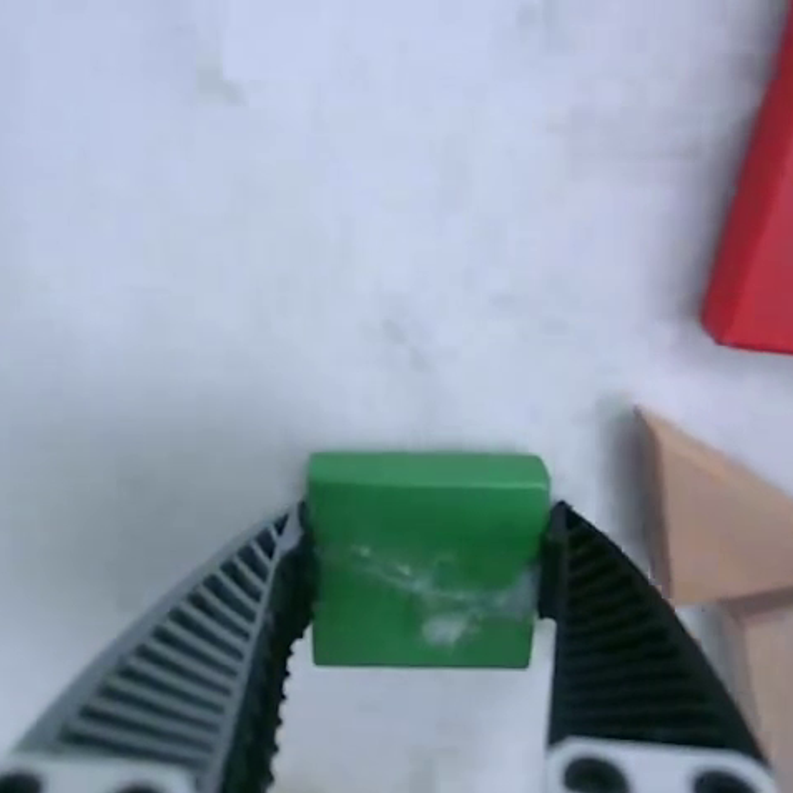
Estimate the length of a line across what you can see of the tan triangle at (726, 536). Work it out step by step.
Real size ≈ 2.2 cm
Opposite edges: (685, 604), (761, 479)
Size in pixels = √((761 - 685)² + (604 - 479)²) = 146 px
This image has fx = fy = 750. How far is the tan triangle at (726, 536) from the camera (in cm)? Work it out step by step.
Depth = focal length × real size / size in pixels = 750 × 2.2 / 146 = 11.3 cm
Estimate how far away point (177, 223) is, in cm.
10.1
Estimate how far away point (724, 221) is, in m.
0.10
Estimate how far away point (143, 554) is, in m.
0.12
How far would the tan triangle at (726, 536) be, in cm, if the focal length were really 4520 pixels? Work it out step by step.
Depth = focal length × real size / size in pixels = 4520 × 2.2 / 146 = 68.1 cm
